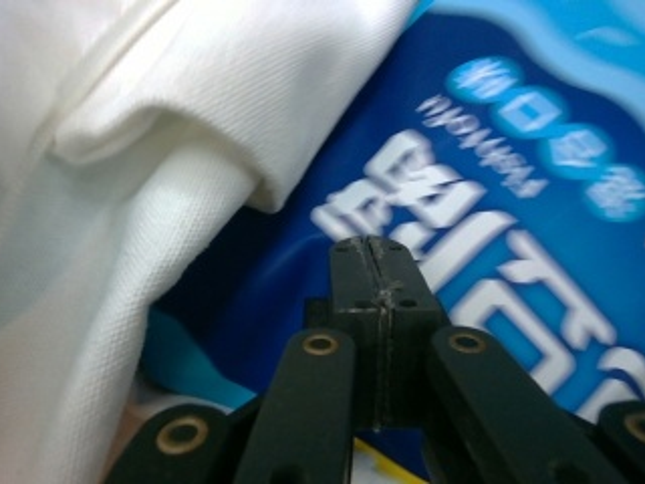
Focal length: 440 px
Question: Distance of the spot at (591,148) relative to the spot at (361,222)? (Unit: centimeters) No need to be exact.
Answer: 6 cm

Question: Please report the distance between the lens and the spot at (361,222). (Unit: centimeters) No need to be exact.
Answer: 11 cm

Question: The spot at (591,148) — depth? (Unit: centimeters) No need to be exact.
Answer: 11 cm

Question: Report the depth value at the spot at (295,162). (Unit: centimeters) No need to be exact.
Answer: 11 cm

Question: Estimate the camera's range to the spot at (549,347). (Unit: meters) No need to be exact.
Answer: 0.11 m

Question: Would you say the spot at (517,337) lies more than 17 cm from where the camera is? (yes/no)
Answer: no

